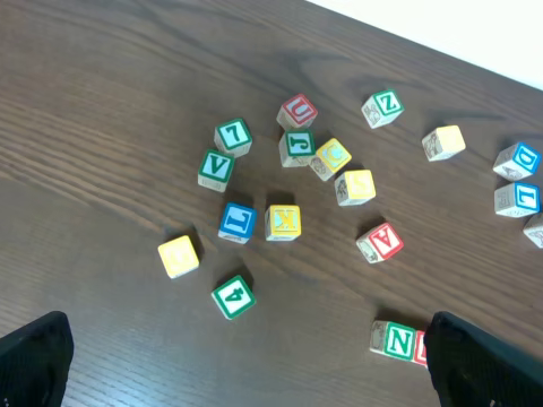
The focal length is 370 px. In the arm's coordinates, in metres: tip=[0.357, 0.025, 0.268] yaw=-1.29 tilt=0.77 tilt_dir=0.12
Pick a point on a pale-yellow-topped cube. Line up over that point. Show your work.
Pale-yellow-topped cube: pixel (179, 256)
Where the gripper would land: (200, 322)
Error right in the image ≈ -0.023 m
Error up in the image ≈ 0.059 m
Image right, in the arm's axes = (cos(yaw), sin(yaw)) = (cos(-1.29), sin(-1.29)) = (0.277, -0.961)
Image up, in the arm's axes = (-sin(yaw), cos(yaw)) = (0.961, 0.277)
Move = error right × image right + error up × image up = -0.023 × (0.277, -0.961) + 0.059 × (0.961, 0.277) = (0.050, 0.038) m
Target = tip + move = (0.357, 0.025) + (0.050, 0.038) = (0.407, 0.063) m
Distance to move = √(0.050² + 0.038²) = 0.063 m
Already lined up (within 0.02 m)? 0.063 ≥ 0.02, so no
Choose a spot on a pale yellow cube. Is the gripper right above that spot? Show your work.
Pale yellow cube: pixel (354, 188)
Where the gripper would land: (200, 322)
Error right in the image ≈ 0.152 m
Error up in the image ≈ 0.134 m
Image right, in the arm's axes = (cos(yaw), sin(yaw)) = (cos(-1.29), sin(-1.29)) = (0.277, -0.961)
Image up, in the arm's axes = (-sin(yaw), cos(yaw)) = (0.961, 0.277)
Move = error right × image right + error up × image up = 0.152 × (0.277, -0.961) + 0.134 × (0.961, 0.277) = (0.171, -0.109) m
Target = tip + move = (0.357, 0.025) + (0.171, -0.109) = (0.528, -0.084) m
Distance to move = √(0.171² + (-0.109)²) = 0.203 m
Lined up (within 0.02 m)? 0.203 ≥ 0.02, so no
